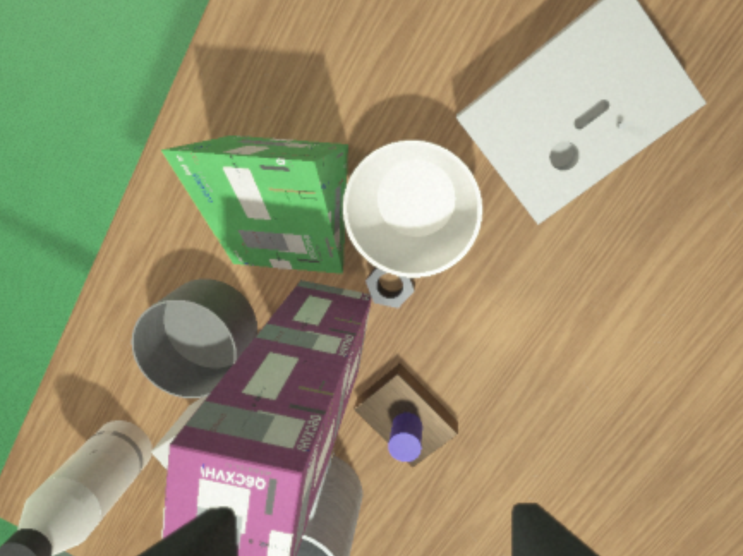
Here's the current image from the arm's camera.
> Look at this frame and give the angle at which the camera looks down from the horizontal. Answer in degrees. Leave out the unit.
69
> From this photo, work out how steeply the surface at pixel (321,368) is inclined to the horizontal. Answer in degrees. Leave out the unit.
90
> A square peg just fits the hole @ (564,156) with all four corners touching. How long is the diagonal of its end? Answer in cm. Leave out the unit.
1.9
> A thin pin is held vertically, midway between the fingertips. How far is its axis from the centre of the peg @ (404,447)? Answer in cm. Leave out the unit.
15.9
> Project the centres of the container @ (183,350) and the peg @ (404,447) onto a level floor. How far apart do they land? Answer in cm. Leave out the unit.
17.9
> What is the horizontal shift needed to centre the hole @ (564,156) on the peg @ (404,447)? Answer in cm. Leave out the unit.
24.1
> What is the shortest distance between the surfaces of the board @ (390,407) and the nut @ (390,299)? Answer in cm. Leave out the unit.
5.4
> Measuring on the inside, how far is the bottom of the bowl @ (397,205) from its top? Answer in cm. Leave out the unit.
4.3
